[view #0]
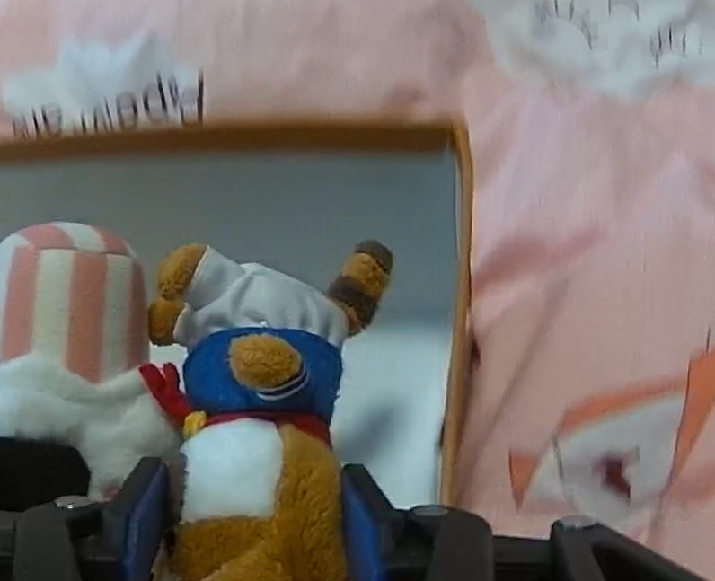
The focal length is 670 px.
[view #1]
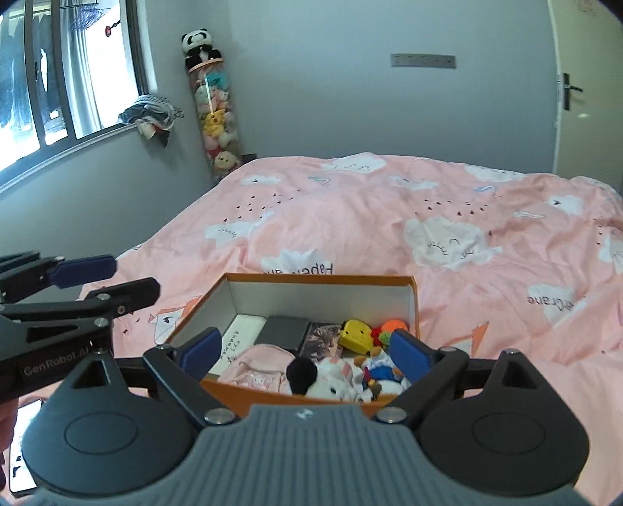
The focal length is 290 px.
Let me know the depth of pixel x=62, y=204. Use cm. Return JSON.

{"estimate_cm": 106.5}

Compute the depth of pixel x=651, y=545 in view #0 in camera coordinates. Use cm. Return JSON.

{"estimate_cm": 19.6}

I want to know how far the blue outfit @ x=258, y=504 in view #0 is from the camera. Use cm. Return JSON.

{"estimate_cm": 12.8}

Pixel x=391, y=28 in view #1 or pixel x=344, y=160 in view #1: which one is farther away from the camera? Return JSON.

{"estimate": "pixel x=391, y=28 in view #1"}

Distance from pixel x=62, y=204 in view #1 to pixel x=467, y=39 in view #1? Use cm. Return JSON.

{"estimate_cm": 254.3}

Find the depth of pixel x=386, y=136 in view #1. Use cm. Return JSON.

{"estimate_cm": 180.6}

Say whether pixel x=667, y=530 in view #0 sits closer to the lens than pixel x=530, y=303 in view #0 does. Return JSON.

{"estimate": true}

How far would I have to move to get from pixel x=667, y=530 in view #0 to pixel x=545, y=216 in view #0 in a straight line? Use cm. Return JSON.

{"estimate_cm": 15.7}

